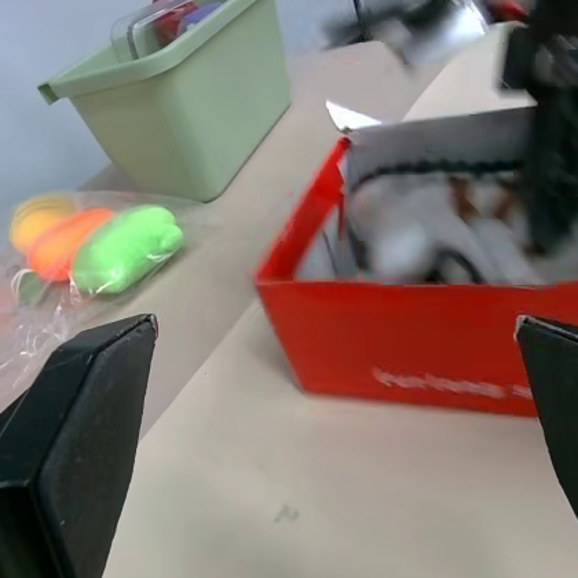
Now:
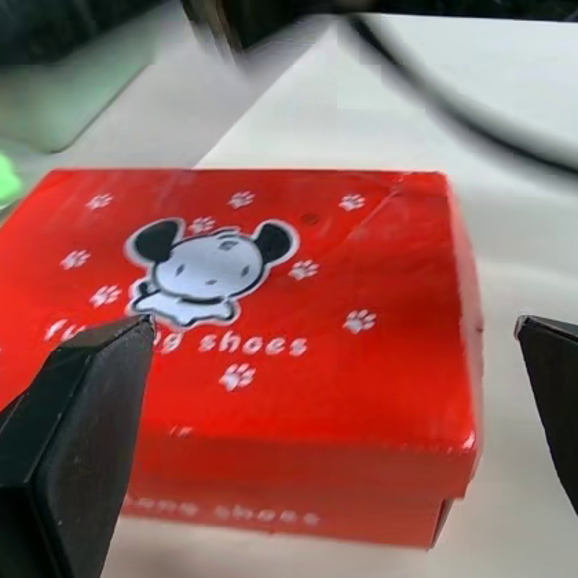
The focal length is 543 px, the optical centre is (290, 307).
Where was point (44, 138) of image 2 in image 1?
[198, 189]
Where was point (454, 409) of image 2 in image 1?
out of view
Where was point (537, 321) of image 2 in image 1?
on the gripper
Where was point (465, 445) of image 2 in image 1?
out of view
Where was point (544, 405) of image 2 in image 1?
on the gripper
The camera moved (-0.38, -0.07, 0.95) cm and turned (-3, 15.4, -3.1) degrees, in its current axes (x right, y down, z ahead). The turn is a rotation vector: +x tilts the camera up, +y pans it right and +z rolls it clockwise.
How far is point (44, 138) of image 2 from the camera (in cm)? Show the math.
Same point in image 1: (198, 189)
Lens distortion: small
With the camera's turn undone = (198, 189) rotated by (3, -15.4, 3.1) degrees = (42, 137)
Disparity in x = 42 − 44 = -2 px, too small to triangulate
Depth by eye ≈ 44.9 cm
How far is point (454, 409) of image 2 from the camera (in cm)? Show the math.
Same point in image 1: out of view, so can't triangulate
Depth by eye ≈ 15.2 cm
